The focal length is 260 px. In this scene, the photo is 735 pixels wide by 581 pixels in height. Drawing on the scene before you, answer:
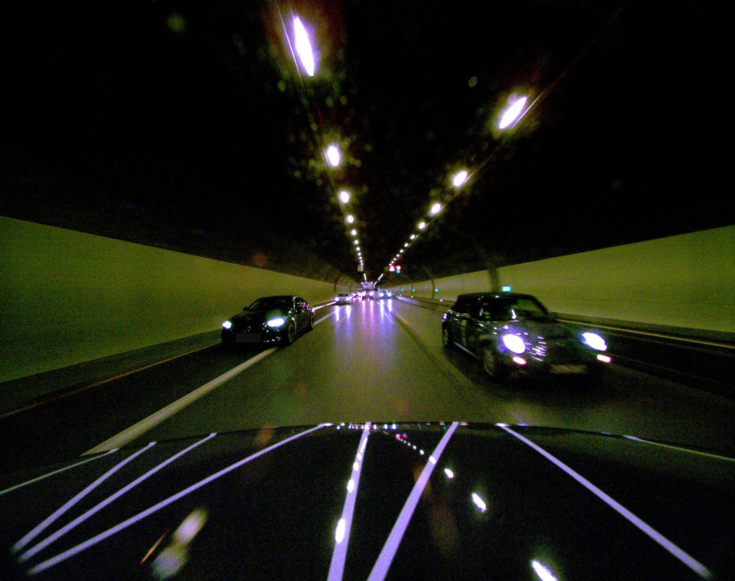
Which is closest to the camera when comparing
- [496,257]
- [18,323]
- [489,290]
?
[18,323]

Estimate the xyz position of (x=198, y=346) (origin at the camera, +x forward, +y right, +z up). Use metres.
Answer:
(8.21, -5.41, -1.68)

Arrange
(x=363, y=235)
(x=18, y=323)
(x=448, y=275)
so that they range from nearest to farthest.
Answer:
1. (x=18, y=323)
2. (x=363, y=235)
3. (x=448, y=275)

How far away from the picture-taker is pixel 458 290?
96.6ft

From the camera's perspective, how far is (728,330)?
709 cm

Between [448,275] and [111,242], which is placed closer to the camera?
[111,242]

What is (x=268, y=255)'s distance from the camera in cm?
1575

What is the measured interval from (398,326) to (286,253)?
10.6m

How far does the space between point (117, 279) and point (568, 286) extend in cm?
1801

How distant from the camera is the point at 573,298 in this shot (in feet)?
41.7

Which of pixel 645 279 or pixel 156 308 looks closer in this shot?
pixel 156 308

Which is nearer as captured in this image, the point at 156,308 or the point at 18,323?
the point at 18,323

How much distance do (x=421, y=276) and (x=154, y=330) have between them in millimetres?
43014

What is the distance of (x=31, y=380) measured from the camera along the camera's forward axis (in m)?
4.90

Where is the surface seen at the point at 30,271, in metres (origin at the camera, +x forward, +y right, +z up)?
(5.16, -6.76, 0.44)

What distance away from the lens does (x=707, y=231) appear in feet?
24.5

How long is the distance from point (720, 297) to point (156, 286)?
55.2 ft

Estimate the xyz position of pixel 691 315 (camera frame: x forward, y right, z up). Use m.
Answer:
(7.98, 9.98, -0.67)

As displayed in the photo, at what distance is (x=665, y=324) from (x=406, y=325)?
8775 mm

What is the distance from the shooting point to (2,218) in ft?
15.1

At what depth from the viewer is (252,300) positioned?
14.7 metres

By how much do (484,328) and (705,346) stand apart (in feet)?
18.8

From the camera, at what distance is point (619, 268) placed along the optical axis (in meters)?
10.3
